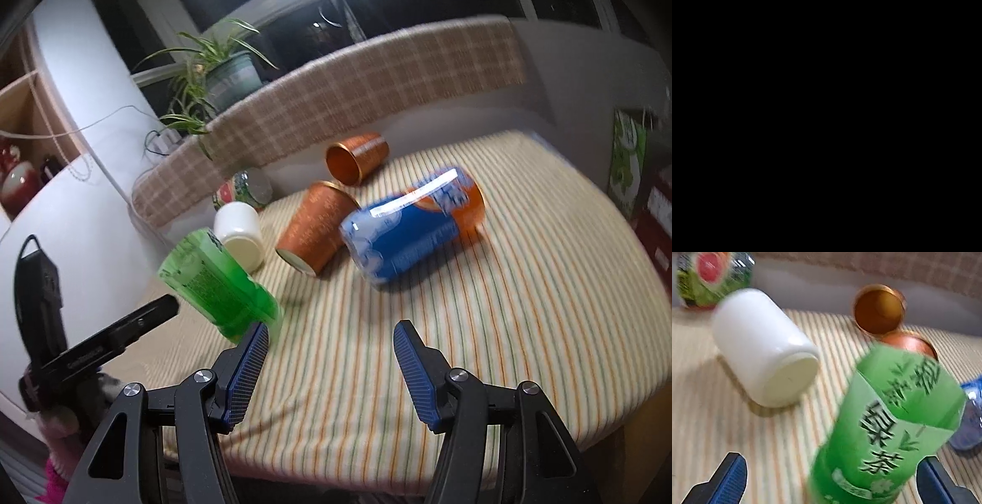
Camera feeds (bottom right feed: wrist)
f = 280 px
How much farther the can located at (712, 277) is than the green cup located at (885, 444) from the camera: 0.181m.
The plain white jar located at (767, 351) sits 0.212m from the camera.
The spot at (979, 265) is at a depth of 0.441m.
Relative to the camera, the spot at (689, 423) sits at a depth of 0.213m.
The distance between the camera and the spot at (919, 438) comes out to 0.116m.
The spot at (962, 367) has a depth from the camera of 0.400m.
